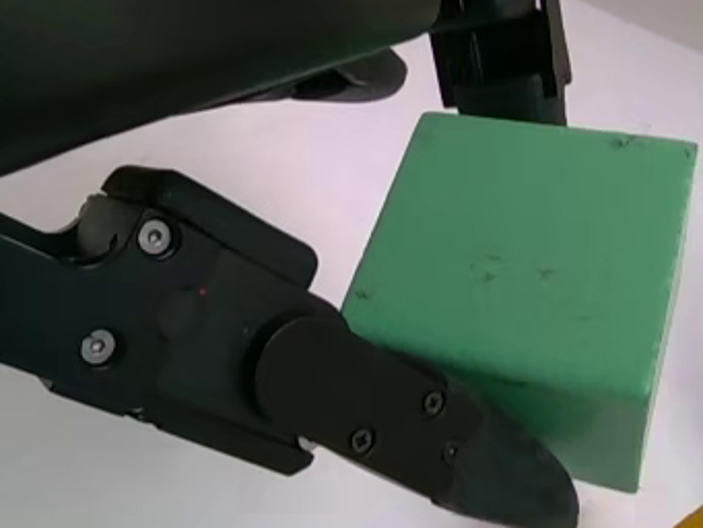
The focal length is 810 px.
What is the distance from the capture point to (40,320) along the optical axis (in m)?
0.08

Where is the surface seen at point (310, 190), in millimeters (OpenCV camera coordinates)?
(-17, -31, 344)

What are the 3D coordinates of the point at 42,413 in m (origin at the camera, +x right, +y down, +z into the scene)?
(-0.093, 0.045, 0.249)

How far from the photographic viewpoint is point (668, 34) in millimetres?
579

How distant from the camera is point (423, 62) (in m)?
0.42

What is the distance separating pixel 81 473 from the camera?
242 mm

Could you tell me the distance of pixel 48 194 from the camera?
0.30 m

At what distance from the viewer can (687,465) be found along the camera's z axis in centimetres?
31.2

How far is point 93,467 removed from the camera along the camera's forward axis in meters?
0.24

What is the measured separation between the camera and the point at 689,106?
47.8 centimetres

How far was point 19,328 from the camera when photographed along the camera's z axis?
3.05 inches
